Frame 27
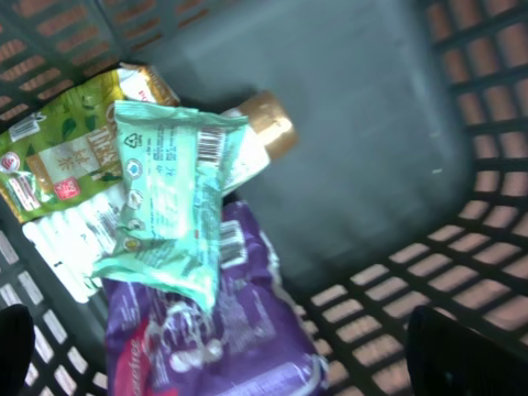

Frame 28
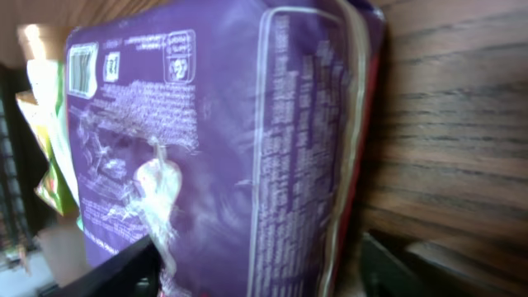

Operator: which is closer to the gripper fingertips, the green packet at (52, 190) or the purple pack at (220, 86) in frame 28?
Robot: purple pack
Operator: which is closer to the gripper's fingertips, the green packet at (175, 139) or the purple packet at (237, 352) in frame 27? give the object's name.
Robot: purple packet
